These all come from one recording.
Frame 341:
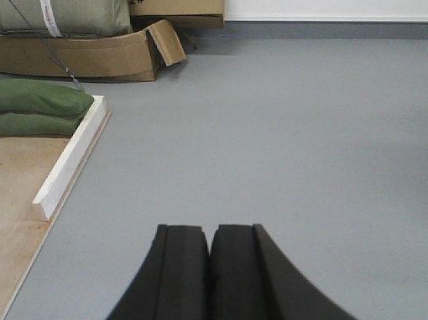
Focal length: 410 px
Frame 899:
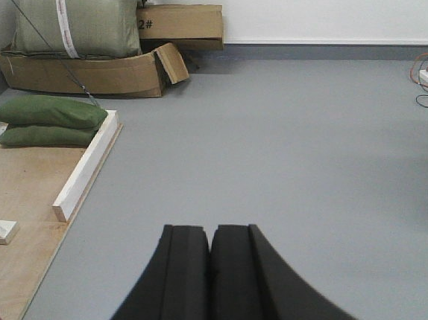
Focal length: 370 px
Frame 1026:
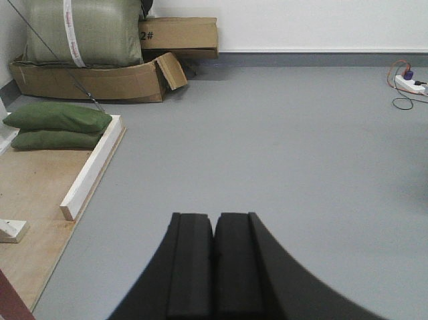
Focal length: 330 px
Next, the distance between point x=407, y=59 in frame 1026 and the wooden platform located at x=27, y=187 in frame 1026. Estimated: 2.54 metres.
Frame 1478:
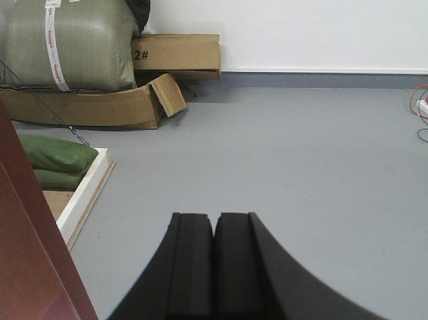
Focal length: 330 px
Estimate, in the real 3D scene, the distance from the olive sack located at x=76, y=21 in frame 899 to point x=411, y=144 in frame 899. Around 1.73 metres.
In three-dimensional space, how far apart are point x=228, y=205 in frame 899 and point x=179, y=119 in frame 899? I'd say 0.69 metres.
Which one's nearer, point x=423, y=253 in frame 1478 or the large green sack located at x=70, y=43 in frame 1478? Point x=423, y=253 in frame 1478 is closest.
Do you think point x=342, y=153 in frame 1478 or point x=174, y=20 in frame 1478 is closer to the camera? That would be point x=342, y=153 in frame 1478.
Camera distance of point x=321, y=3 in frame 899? That's 2.28 metres.
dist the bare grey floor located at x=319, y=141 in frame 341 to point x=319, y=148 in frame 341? roughly 0.05 metres
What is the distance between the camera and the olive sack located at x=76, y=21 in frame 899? The depth is 1.86 metres.
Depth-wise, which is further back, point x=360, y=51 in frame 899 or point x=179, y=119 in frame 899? Point x=360, y=51 in frame 899 is the farther one.
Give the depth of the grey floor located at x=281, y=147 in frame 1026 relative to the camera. I'd say 1.69 metres.
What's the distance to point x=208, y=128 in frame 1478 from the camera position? Point x=208, y=128 in frame 1478 sits about 1.87 metres away.
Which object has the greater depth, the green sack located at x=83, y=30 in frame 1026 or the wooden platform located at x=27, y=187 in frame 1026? The green sack is more distant.
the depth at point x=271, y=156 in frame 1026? 1.63 metres, roughly.
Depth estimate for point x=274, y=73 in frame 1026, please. Roughly 2.43 metres from the viewpoint.
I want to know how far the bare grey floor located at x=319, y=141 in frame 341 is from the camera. Roughly 1.67 metres.
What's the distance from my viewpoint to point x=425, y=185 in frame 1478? It's roughly 1.45 metres from the lens.
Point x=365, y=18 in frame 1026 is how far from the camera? That's 2.26 metres.
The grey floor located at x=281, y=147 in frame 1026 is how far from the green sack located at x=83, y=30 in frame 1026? I'd say 1.26 metres.
